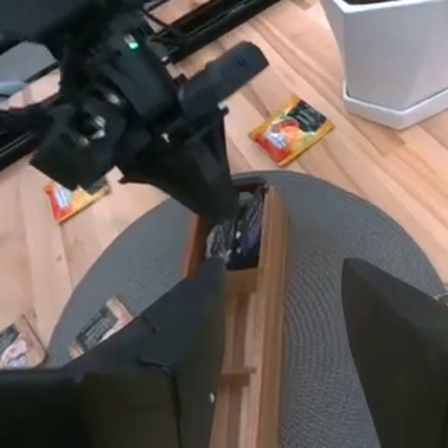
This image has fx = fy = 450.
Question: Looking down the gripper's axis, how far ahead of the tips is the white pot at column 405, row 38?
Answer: approximately 296 mm

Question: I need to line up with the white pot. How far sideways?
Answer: right by 120 mm

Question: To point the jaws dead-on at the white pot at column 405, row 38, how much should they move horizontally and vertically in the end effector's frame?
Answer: right by 120 mm, up by 51 mm

